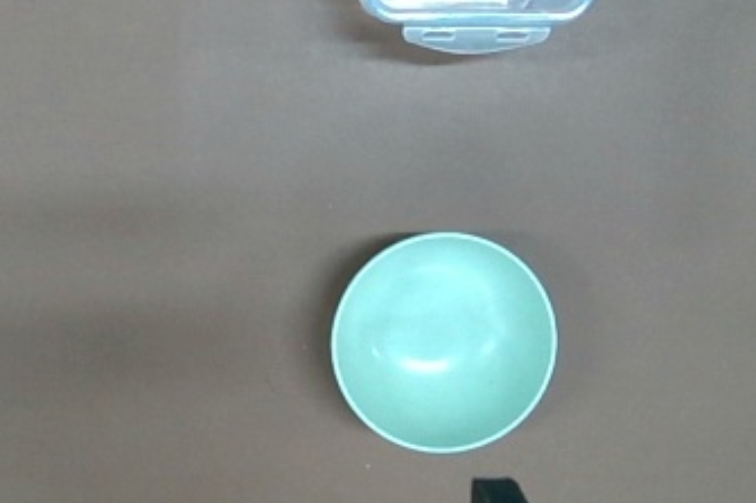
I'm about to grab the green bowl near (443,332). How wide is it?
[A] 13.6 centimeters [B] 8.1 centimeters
A
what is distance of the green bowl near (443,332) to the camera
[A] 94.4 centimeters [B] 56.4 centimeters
B
